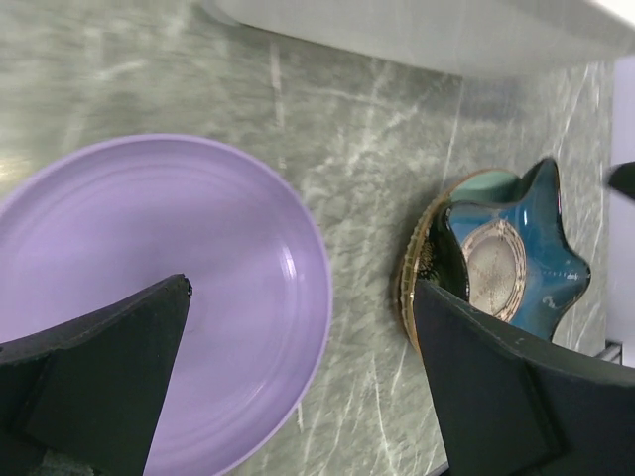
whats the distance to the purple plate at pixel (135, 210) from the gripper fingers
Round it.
around 0.12 meters
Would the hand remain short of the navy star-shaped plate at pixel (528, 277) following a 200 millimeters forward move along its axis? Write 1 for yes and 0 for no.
0
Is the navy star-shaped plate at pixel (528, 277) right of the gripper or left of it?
right
